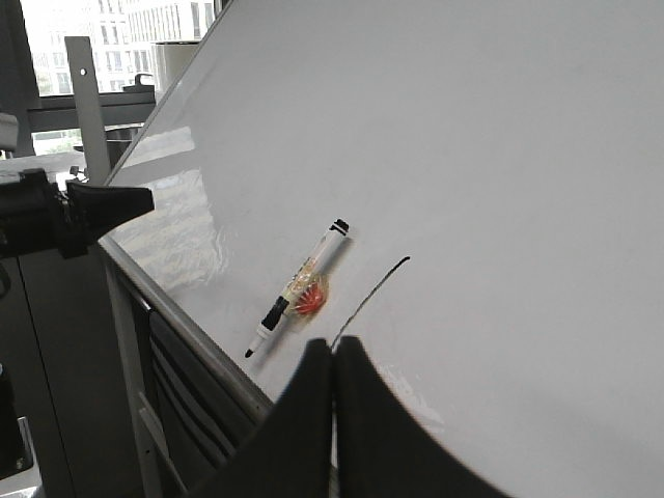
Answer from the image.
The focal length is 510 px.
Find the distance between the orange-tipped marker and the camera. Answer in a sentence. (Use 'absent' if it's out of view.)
absent
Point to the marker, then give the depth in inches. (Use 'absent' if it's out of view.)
(x=299, y=285), 16.8 inches
